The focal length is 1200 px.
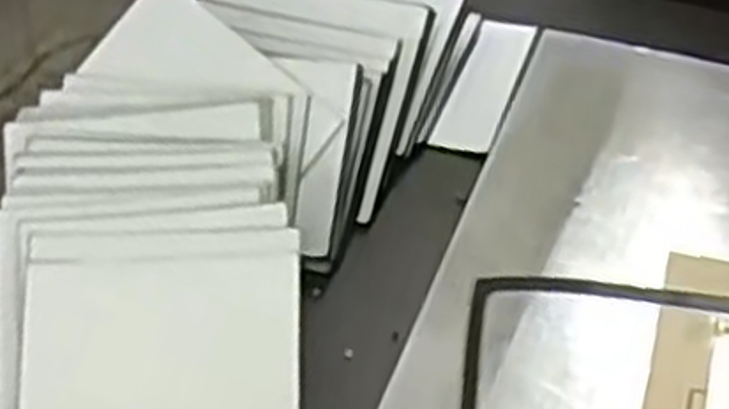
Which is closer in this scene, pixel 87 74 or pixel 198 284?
pixel 198 284

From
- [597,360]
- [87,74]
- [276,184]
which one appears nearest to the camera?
[597,360]

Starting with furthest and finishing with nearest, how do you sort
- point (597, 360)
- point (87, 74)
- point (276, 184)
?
point (87, 74)
point (276, 184)
point (597, 360)

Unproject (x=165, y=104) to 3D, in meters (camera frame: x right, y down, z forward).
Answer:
(-0.084, -0.042, 0.514)

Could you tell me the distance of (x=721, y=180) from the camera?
0.48 m

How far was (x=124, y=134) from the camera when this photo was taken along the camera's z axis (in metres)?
0.51

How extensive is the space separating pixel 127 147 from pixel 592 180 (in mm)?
192

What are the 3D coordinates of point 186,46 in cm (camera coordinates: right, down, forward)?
(-7.6, -6.7, 51.9)

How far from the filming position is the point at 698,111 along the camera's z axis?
19.66 inches

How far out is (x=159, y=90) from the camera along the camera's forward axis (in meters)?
0.52

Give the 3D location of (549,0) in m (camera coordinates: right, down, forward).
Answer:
(0.100, -0.110, 0.645)

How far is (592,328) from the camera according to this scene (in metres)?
0.44

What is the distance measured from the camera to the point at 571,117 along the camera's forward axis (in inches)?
19.91

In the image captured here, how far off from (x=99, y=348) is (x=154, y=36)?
140mm

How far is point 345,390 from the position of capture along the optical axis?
46.7 centimetres

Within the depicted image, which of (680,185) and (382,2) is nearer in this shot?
(680,185)

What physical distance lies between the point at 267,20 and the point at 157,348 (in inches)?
6.12

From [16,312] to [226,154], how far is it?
0.10m

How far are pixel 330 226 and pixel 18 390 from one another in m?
0.14

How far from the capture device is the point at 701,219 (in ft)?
1.55

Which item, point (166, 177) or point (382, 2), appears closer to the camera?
point (166, 177)

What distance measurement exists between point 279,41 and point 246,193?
3.16 inches

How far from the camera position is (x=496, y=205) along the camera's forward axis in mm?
482
